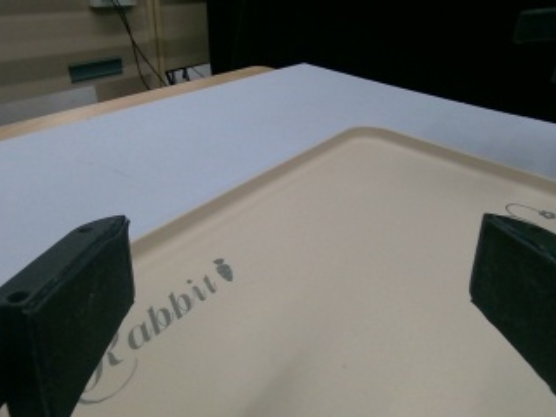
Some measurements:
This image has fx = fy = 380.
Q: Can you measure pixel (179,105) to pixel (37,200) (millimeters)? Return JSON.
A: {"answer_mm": 224}
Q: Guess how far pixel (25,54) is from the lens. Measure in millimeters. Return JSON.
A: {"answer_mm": 1129}
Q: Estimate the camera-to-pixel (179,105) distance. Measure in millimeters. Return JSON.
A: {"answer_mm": 444}
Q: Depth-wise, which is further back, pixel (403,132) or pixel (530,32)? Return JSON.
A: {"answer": "pixel (403,132)"}
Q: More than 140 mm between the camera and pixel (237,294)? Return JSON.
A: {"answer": true}
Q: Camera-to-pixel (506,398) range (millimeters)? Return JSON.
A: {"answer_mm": 165}
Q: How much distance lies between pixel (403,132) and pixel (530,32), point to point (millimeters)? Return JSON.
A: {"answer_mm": 139}
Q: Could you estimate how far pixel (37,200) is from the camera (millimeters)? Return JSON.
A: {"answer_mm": 263}
